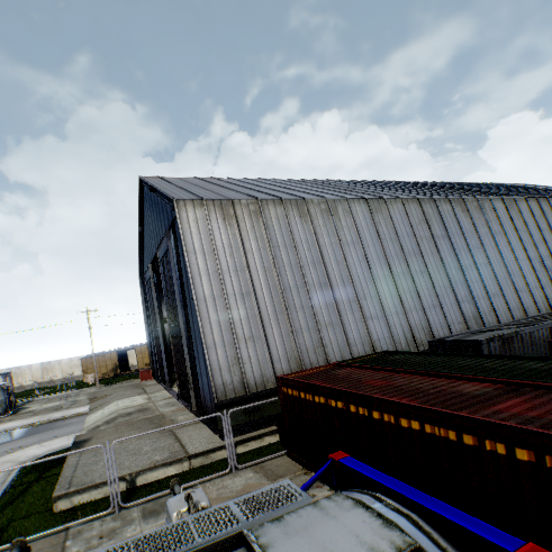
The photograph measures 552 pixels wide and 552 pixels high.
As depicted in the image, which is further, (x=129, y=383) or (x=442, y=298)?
(x=129, y=383)

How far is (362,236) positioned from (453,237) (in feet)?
24.4

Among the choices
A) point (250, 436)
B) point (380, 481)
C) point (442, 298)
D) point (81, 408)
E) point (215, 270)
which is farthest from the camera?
point (81, 408)

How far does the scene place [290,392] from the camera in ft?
39.8

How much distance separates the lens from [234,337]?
15.9 m

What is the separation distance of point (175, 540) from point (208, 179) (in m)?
28.2

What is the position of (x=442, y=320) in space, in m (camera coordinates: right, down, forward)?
(9.79, 2.69, 21.13)

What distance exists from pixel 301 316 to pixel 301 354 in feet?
6.28

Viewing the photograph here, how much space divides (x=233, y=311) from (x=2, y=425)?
24.1 meters

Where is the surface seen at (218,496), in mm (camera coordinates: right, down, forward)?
(-1768, 6768, 10486)

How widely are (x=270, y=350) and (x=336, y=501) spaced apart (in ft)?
40.8

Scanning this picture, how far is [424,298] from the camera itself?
69.7 ft

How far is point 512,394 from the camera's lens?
7185 millimetres

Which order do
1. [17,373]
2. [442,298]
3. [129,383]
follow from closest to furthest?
[442,298], [129,383], [17,373]

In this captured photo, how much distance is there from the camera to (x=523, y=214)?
1125 inches

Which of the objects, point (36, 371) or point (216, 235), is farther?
point (36, 371)

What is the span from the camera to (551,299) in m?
25.9

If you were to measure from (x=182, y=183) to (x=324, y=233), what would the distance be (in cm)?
1084

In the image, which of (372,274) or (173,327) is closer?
(372,274)

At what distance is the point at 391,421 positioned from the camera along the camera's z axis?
7.72 metres

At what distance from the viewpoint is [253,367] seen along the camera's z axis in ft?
51.7

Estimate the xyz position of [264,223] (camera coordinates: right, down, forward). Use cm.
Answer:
(-60, -267, 1885)

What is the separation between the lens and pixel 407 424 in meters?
7.33
